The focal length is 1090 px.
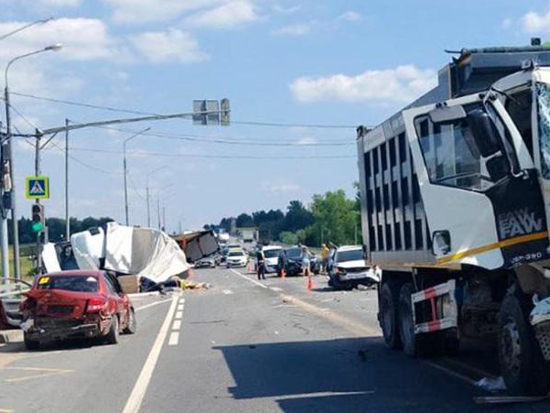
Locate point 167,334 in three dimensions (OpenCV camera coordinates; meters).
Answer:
(-2.23, 2.65, 22.73)

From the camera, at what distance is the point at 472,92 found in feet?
40.2

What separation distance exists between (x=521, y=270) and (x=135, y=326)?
49.7ft

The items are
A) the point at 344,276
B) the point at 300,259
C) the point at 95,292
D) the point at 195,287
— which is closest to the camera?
the point at 95,292

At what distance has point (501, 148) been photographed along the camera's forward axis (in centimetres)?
1013

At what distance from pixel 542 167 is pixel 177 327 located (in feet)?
52.9

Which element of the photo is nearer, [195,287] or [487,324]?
[487,324]

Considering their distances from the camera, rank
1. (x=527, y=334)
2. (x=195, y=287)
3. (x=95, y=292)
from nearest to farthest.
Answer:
1. (x=527, y=334)
2. (x=95, y=292)
3. (x=195, y=287)

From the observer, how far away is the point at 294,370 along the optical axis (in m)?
14.7

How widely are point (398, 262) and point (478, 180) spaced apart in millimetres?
4499

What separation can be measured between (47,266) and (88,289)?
69.0 feet

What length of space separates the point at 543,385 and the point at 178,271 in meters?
40.4

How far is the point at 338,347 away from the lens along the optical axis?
58.7 ft

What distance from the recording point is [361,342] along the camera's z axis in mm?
18569

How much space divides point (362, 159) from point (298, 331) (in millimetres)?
5992

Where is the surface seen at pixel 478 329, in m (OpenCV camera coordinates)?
(2.35, 1.42, 12.55)

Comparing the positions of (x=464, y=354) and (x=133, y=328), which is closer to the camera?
(x=464, y=354)

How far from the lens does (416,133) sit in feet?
43.7

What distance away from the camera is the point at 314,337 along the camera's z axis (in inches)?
791

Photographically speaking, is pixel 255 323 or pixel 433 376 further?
pixel 255 323

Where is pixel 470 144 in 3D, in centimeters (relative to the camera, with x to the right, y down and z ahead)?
(196, -62, 1087)

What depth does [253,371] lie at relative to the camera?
1489 centimetres

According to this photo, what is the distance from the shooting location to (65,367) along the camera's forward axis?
17188 mm
